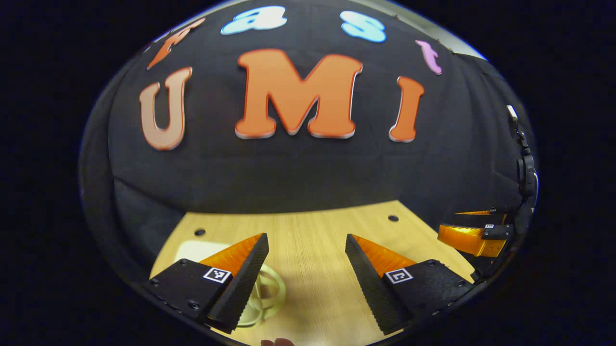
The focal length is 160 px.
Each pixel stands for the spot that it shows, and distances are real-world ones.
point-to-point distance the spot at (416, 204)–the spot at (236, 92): 0.896 m
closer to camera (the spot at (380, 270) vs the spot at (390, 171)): the spot at (380, 270)
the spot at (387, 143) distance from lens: 0.473 m
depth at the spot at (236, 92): 0.318 m
